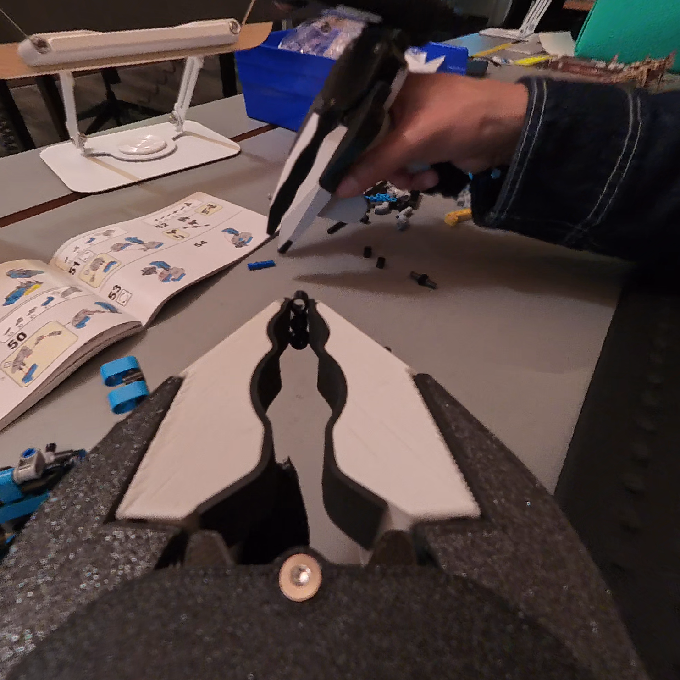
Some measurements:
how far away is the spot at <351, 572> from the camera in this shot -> about 5.3 centimetres
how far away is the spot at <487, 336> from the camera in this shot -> about 29.4 centimetres
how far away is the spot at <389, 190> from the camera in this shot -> about 43.6 centimetres
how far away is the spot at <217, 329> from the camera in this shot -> about 27.0 centimetres
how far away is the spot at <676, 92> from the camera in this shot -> about 27.2 centimetres
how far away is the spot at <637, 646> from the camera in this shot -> about 15.3 centimetres
